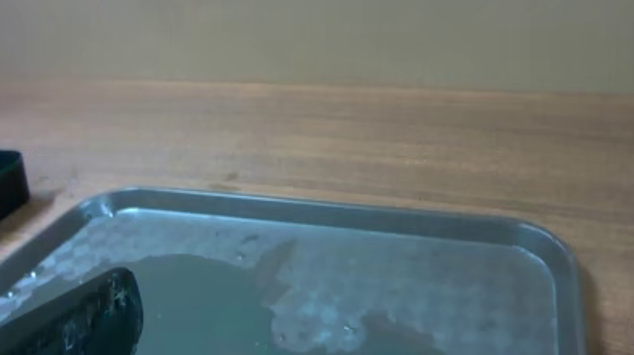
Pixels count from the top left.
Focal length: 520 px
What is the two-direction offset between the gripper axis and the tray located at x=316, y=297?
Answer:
5.0 cm left, 18.6 cm down
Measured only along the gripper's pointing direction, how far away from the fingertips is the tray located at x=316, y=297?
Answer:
18.5 cm
